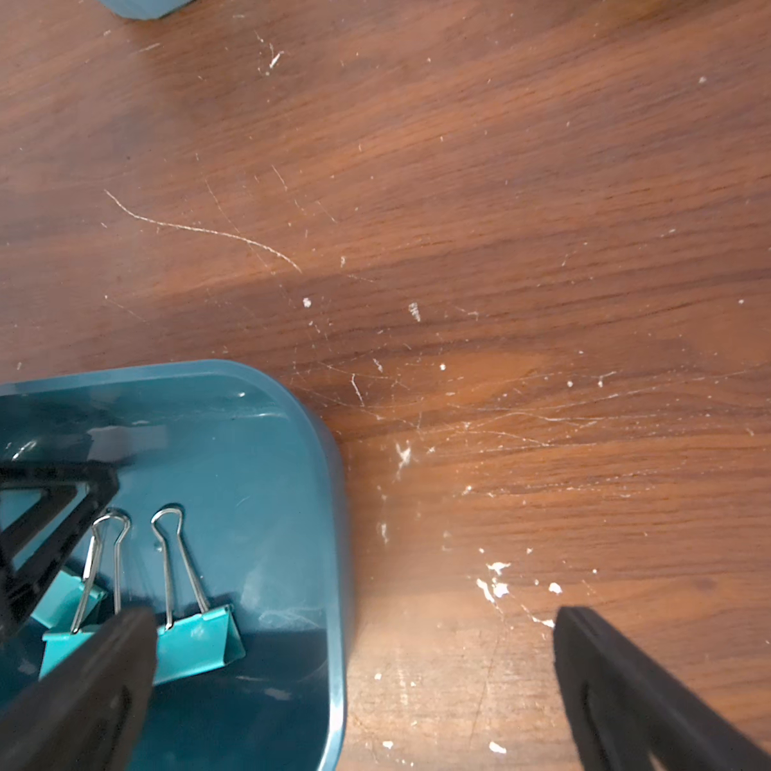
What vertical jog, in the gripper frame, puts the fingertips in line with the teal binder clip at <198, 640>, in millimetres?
For the arm to point straight at the teal binder clip at <198, 640>, its up/down shift in the tool frame is 120 mm down.
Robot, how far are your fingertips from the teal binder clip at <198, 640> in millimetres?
Straight-line range from the fingertips to the teal binder clip at <198, 640>: 162 mm.
